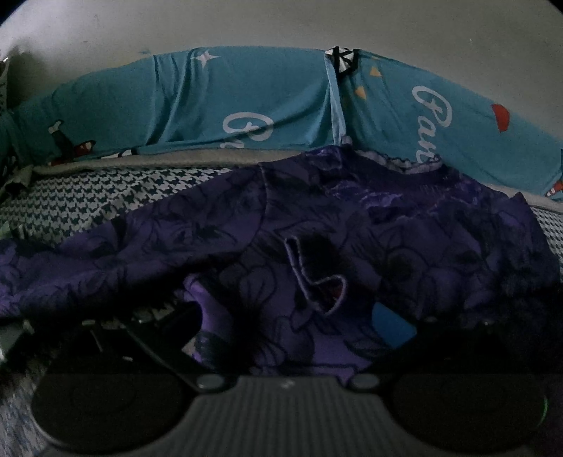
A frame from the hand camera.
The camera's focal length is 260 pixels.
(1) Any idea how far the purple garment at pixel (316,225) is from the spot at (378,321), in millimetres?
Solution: 138 mm
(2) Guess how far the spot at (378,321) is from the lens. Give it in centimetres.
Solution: 12.4 cm
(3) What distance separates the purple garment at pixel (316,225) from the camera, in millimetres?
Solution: 249 mm
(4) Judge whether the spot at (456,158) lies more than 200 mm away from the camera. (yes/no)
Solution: yes
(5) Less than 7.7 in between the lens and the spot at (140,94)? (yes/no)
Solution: no
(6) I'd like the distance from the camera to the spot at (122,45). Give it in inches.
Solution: 12.7 in
